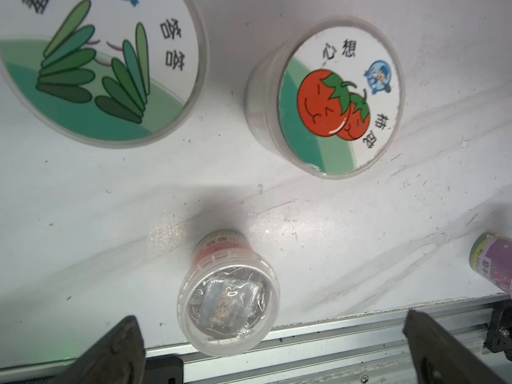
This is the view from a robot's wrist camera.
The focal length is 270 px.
To center the container located at (326, 88) on the tool axis, the gripper moves 1.2 inches right and 2.4 inches up.
The along-axis distance from the fingertips to the container located at (326, 88) works out to 3.4 inches.
